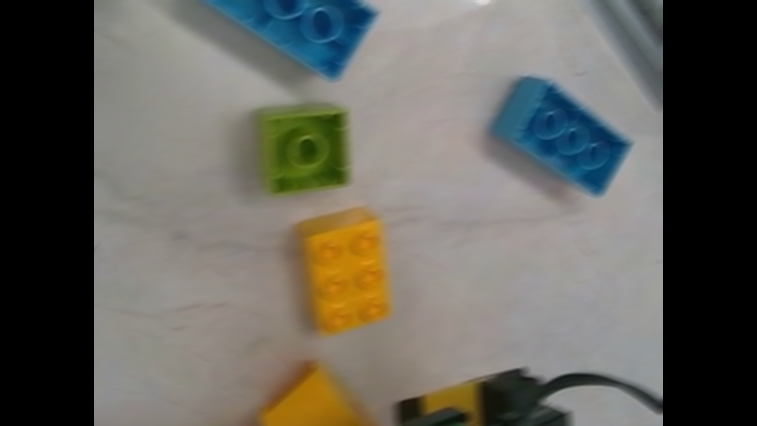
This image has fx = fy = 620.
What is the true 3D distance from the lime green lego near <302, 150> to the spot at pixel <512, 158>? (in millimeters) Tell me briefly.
Around 111 millimetres, point to point.
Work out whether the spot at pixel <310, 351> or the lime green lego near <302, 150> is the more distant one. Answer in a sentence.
It would be the spot at pixel <310, 351>.
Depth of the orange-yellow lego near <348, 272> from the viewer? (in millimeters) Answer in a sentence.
It's 268 millimetres away.
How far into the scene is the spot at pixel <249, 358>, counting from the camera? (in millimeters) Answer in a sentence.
It's 285 millimetres away.
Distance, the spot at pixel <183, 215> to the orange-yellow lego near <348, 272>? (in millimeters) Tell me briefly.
About 72 millimetres.
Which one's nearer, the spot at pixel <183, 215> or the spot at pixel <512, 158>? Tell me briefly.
The spot at pixel <183, 215>, I think.
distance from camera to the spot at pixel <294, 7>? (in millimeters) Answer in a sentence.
The depth is 224 millimetres.
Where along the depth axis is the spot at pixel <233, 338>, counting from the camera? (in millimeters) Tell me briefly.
Around 279 millimetres.
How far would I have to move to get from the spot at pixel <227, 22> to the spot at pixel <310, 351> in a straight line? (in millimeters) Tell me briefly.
About 151 millimetres, straight-line.
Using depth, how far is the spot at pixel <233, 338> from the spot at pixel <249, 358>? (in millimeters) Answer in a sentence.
I'd say 13 millimetres.
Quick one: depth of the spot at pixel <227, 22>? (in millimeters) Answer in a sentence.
I'd say 235 millimetres.
